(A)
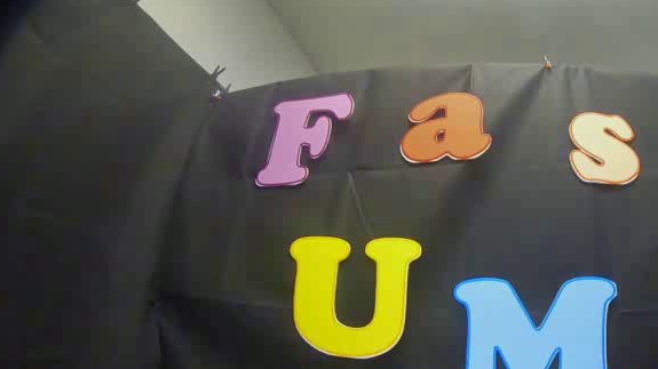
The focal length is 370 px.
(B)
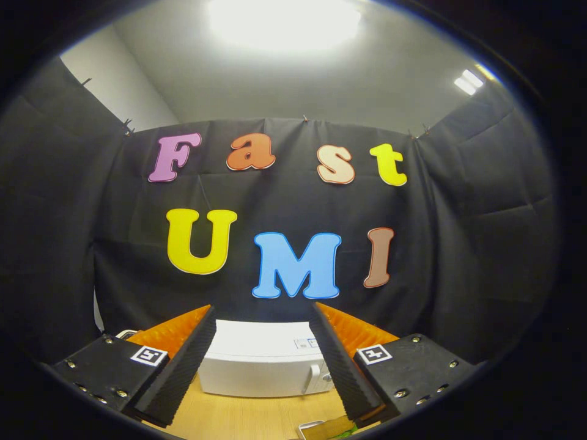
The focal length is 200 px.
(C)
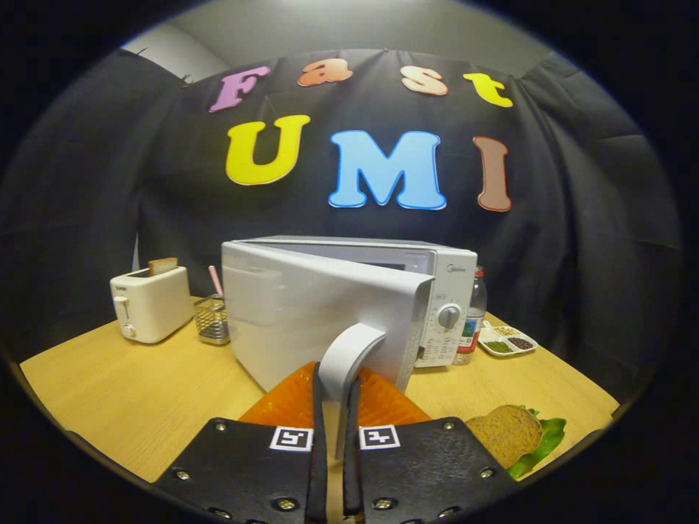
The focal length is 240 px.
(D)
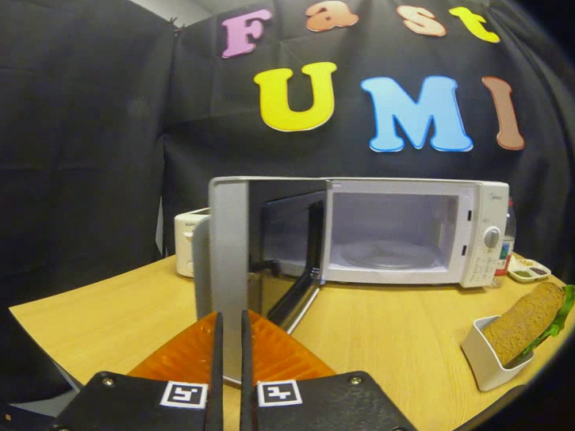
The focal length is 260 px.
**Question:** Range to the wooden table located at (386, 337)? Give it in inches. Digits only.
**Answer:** 13.2

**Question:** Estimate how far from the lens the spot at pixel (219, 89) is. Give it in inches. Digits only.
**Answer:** 36.4

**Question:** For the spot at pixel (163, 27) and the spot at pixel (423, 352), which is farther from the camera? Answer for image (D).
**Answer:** spot at pixel (163, 27)

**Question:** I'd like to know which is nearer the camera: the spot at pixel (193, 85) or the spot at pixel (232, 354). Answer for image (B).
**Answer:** spot at pixel (232, 354)

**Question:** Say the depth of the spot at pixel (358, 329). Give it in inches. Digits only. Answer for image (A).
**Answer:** 29.6

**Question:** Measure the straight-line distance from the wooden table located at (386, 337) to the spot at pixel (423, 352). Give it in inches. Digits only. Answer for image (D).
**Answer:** 2.8

